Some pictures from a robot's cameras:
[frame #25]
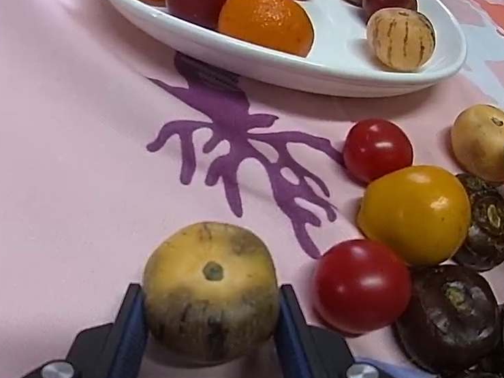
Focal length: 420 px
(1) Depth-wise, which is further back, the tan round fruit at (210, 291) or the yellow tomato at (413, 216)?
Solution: The yellow tomato.
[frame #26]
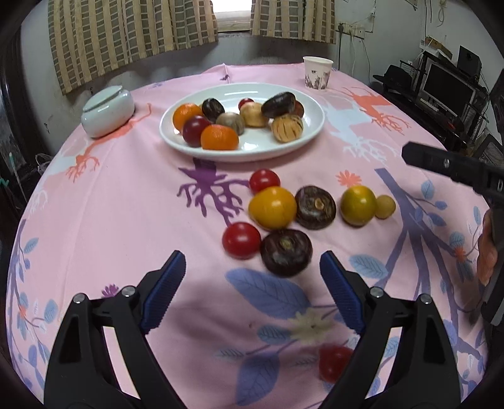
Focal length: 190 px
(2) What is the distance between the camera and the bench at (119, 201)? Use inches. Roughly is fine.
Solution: 8 in.
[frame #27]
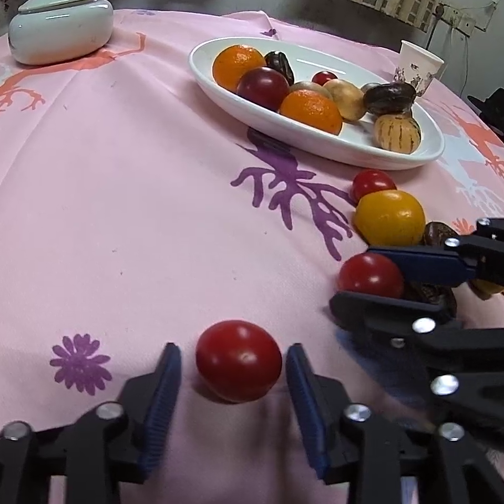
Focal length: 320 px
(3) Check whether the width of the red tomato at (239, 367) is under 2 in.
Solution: Yes.
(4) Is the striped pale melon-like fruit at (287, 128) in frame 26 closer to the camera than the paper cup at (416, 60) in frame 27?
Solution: Yes.
